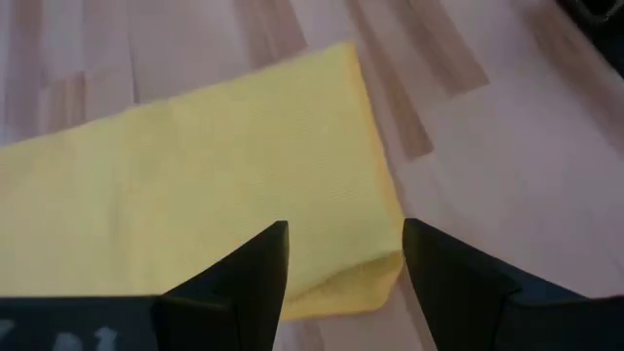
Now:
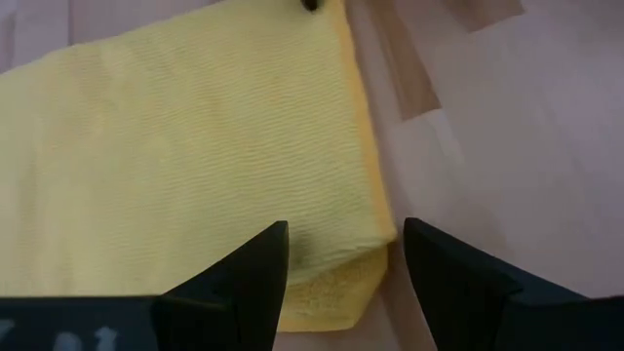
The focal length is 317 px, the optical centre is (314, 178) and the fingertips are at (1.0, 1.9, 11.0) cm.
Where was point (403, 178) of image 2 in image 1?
[410, 203]
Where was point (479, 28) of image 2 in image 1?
[457, 95]
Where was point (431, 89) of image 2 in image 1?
[427, 138]
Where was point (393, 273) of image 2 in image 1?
[405, 269]
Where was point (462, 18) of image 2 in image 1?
[447, 87]
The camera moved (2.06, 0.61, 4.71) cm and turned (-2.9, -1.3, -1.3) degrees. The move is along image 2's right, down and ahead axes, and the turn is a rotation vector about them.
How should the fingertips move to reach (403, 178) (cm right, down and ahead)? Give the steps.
In image 1: (410, 203)
Lens distortion: small
Without the rotation = (410, 203) rotated by (2.9, 1.3, 1.3) degrees = (417, 189)
Shift in x = 417 - 403 = 14 px
Pixels from centre = 417 - 314 = 103 px
Depth = (focal length * move right - pixels from centre * move ahead) / shift = (317 * 2.06 - 103 * 4.71) / 14 = (653.02 - 485.13) / 14 = 167.89 / 14 = 12.0 cm
Right of the camera = (x - centre x) * depth / focal length = (403 - 314) * 12.0 / 317 = 3.4 cm
Down from the camera = (y - centre y) * depth / focal length = (178 - 178) * 12.0 / 317 = 0.0 cm
Offset = (right, down, depth) - fingertips = (3.4, 0.0, 12.0) - (1.0, 1.9, 11.0) = (2.4, -1.9, 1.0) cm
Would the fingertips close on that exact spot? no
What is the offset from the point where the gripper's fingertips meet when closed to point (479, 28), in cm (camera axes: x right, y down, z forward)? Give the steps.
In image 1: (457, 95)
Lens distortion: small
Without the rotation = (457, 95) rotated by (2.9, 1.3, 1.3) degrees = (470, 80)
Shift in y = 80 - 28 = 52 px
Pixels from centre = 80 - 178 = -98 px
Depth = (focal length * move down - pixels from centre * move ahead) / shift = (317 * 0.61 - (-98) * 4.71) / 52 = (193.37 - (-461.58)) / 52 = 654.95 / 52 = 12.6 cm
Right of the camera = (x - centre x) * depth / focal length = (479 - 314) * 12.6 / 317 = 6.6 cm
Down from the camera = (y - centre y) * depth / focal length = (28 - 178) * 12.6 / 317 = -6.0 cm
Offset = (right, down, depth) - fingertips = (6.6, -6.0, 12.6) - (1.0, 1.9, 11.0) = (5.6, -7.9, 1.6) cm
Would the fingertips close on that exact spot? no
